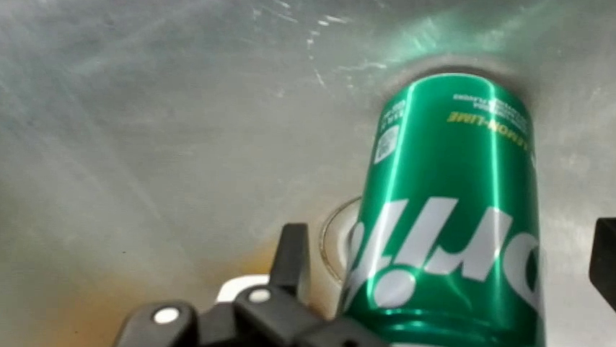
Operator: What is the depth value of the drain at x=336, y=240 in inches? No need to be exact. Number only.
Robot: 10
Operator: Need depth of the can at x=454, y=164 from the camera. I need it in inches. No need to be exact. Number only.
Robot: 5
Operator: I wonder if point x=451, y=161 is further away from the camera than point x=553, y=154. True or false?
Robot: False.
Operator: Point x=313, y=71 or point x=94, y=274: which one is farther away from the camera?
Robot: point x=94, y=274
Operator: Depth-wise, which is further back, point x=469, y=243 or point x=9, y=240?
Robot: point x=9, y=240
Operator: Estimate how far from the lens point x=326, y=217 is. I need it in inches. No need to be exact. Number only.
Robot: 9
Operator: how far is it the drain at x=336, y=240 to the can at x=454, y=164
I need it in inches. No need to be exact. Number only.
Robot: 5
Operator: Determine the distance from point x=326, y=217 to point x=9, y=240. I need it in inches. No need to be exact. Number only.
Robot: 5
